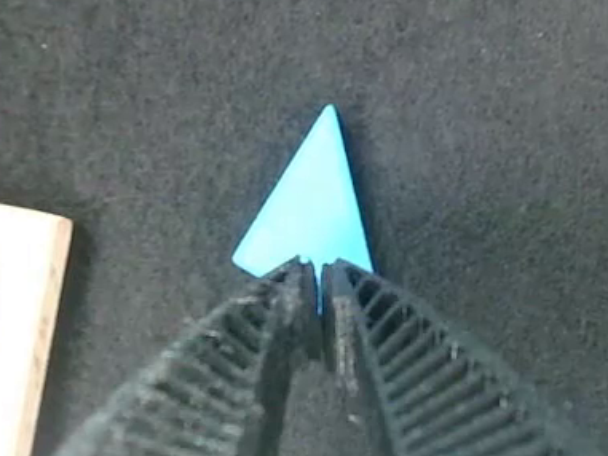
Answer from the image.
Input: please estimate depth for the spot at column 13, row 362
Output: Approx. 147 mm.
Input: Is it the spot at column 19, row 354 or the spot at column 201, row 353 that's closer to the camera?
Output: The spot at column 201, row 353.
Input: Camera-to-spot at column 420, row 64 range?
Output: Approx. 142 mm.
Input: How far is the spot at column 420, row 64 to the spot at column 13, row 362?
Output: Approx. 98 mm.
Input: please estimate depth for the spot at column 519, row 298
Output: Approx. 145 mm.
